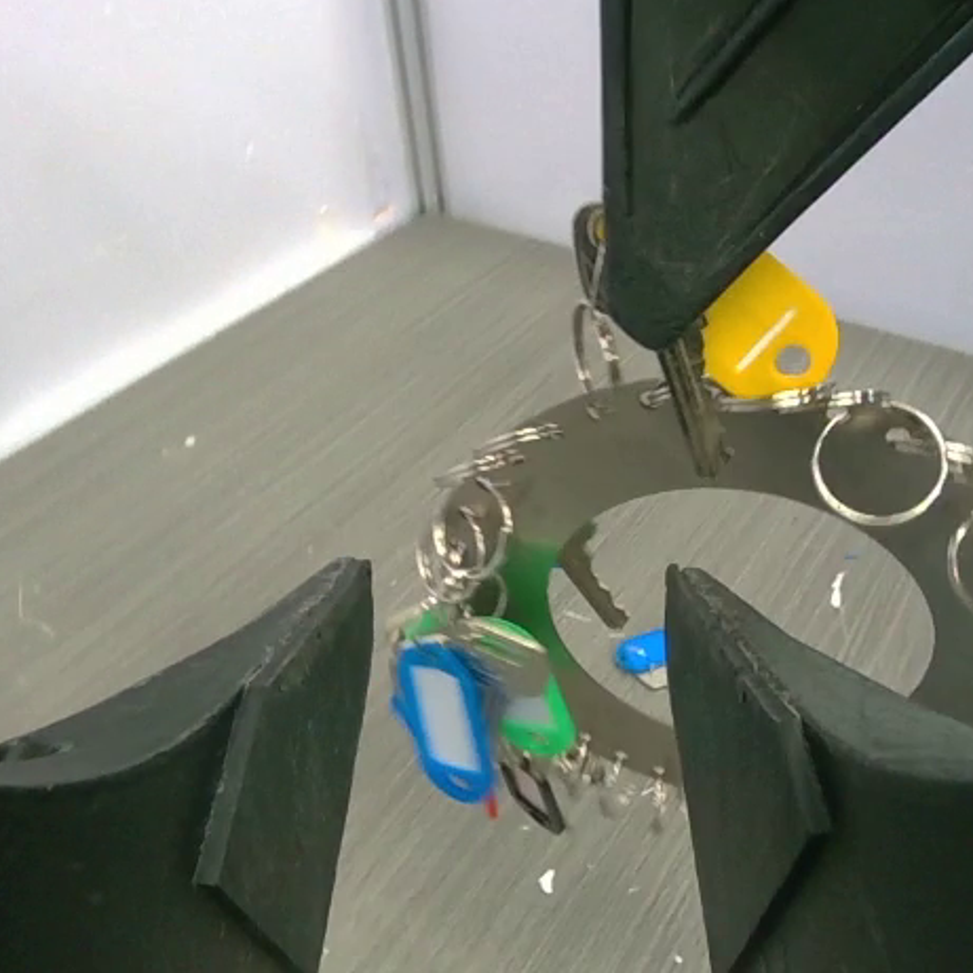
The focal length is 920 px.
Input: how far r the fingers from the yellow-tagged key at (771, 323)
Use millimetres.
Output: 60 mm.
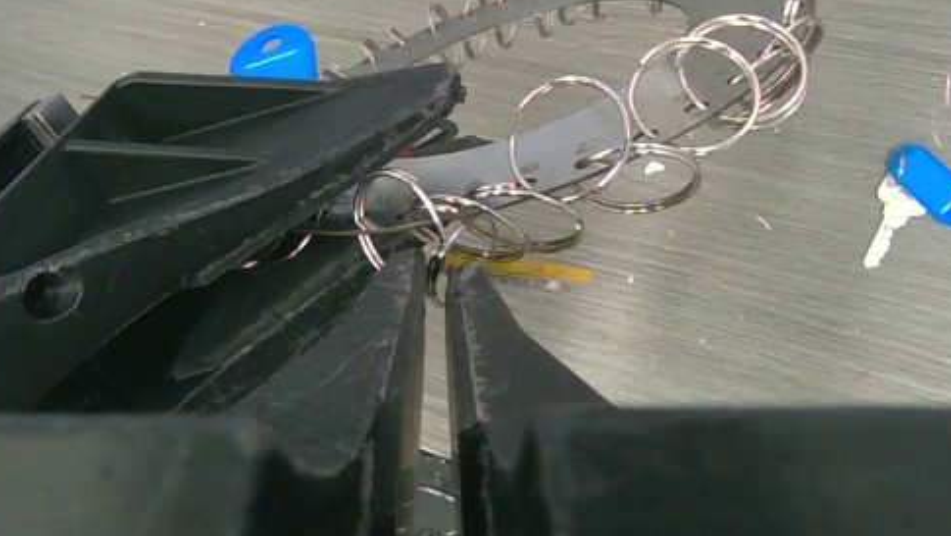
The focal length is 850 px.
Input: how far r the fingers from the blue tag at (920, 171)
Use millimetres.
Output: 369 mm.
